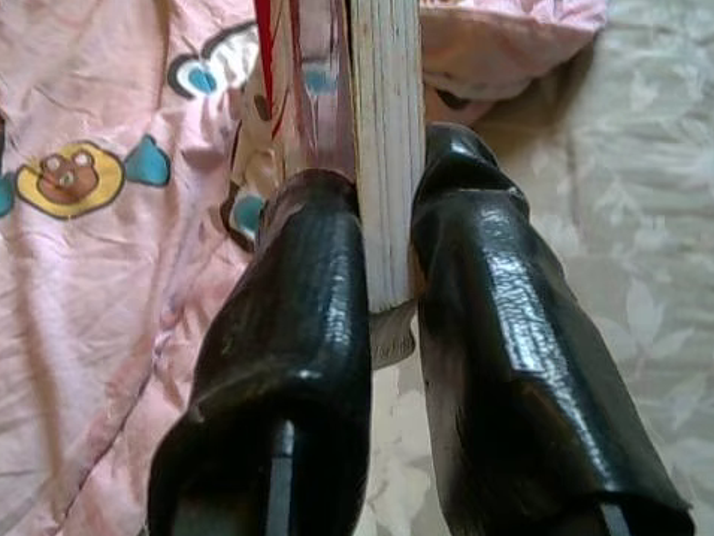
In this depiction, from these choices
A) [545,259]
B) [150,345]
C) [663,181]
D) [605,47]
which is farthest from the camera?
[605,47]

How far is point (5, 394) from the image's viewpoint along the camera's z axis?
367 millimetres

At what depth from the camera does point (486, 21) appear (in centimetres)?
43.9

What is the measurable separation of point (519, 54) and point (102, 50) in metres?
0.389

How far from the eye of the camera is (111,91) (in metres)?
0.529

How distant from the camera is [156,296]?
0.403m

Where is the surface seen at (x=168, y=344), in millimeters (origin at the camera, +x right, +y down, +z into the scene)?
(-124, 49, 391)

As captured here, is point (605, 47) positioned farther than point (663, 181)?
Yes

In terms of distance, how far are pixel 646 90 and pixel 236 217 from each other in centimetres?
38.6

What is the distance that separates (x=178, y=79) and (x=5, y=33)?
0.666 ft

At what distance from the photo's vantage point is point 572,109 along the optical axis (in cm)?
52.2

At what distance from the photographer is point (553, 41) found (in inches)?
18.84

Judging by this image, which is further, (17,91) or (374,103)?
(17,91)

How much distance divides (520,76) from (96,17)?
16.75 inches

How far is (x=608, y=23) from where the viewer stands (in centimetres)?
57.9

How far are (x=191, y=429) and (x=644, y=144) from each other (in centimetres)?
51.6

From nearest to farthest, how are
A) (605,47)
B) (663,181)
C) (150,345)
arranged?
(150,345) < (663,181) < (605,47)

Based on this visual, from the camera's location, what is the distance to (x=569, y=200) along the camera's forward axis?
0.469m

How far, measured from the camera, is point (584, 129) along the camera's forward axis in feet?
1.668

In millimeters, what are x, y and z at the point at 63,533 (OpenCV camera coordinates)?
(-164, 148, 341)

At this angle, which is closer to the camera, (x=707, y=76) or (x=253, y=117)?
(x=253, y=117)

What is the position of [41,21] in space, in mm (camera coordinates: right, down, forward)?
(-321, -250, 588)

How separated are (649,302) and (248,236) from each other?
286 mm
